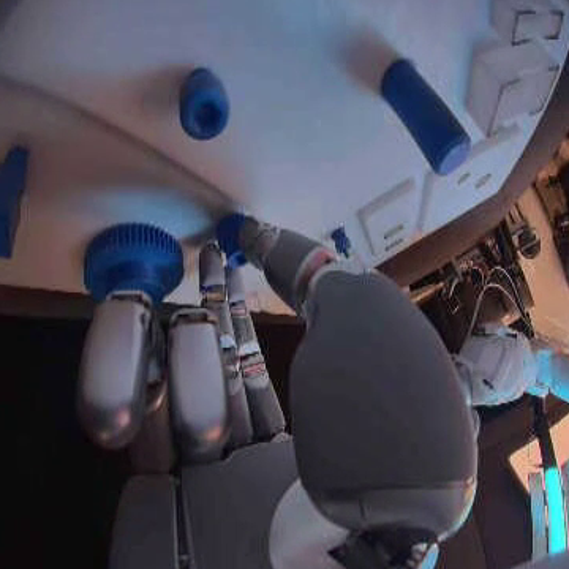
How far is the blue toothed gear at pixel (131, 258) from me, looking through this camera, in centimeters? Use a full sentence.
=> Measured from the camera, the blue toothed gear at pixel (131, 258) is 10.1 centimeters away.
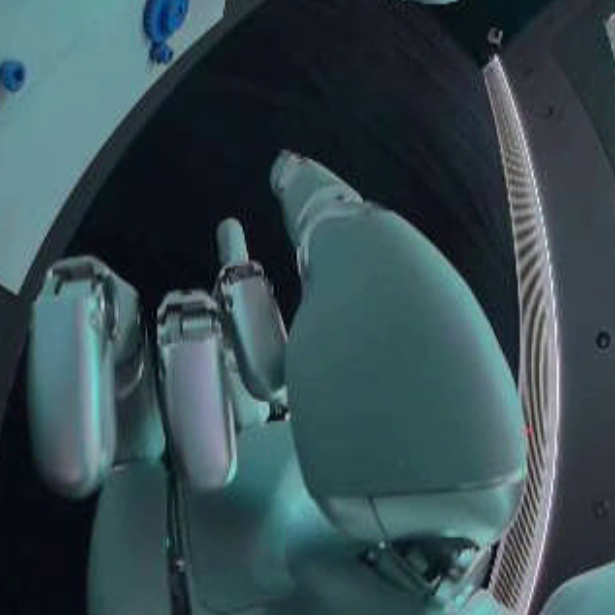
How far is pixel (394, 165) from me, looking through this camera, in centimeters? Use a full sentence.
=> Measured from the camera, pixel (394, 165) is 94.1 centimeters away.
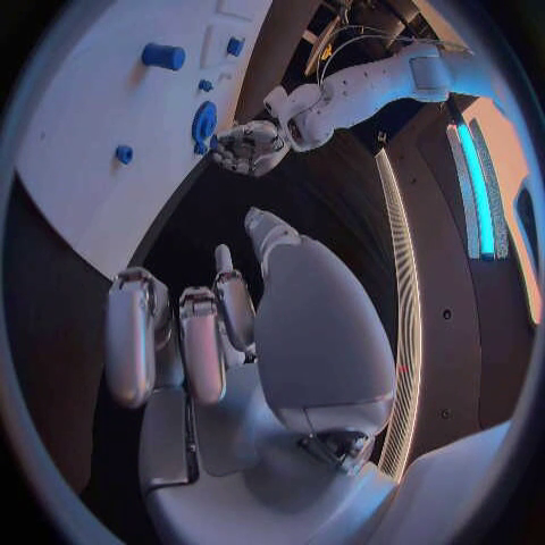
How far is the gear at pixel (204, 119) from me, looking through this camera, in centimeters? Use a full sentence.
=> Measured from the camera, the gear at pixel (204, 119) is 19.4 centimeters away.
